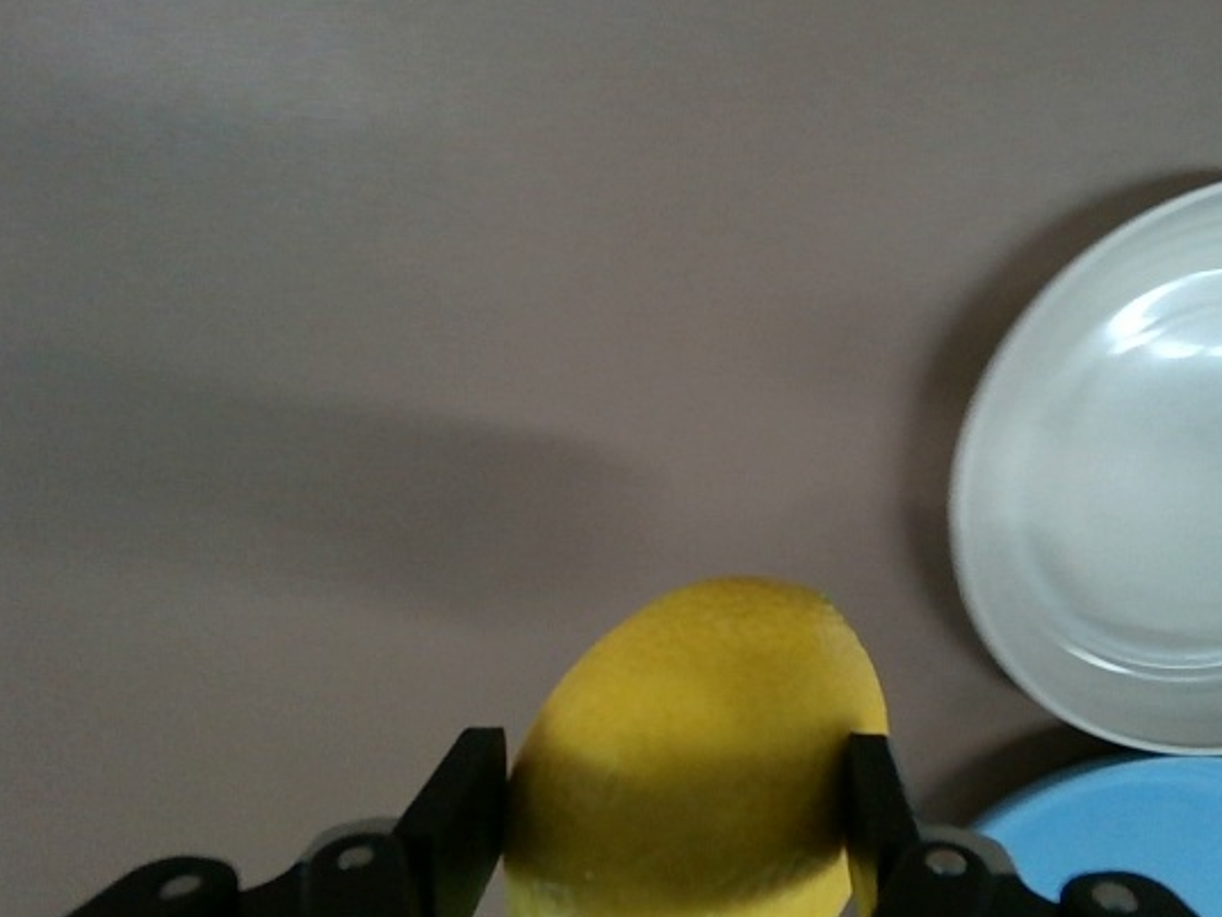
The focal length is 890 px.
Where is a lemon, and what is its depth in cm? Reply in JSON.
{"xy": [673, 840], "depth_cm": 13.3}
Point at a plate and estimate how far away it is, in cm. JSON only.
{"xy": [1202, 477], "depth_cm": 31.5}
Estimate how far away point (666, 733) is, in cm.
14.0
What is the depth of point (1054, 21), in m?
0.278
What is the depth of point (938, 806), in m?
0.350
